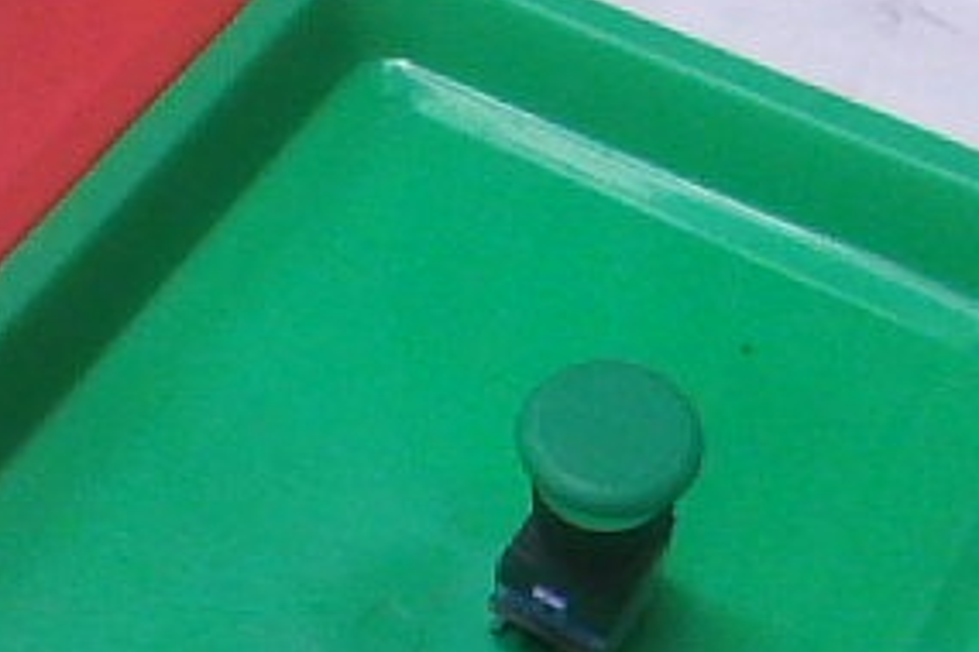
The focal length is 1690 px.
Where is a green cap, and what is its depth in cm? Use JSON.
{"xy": [606, 427], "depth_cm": 34.3}
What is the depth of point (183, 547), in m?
0.412
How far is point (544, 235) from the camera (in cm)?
47.0
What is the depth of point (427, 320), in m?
0.452
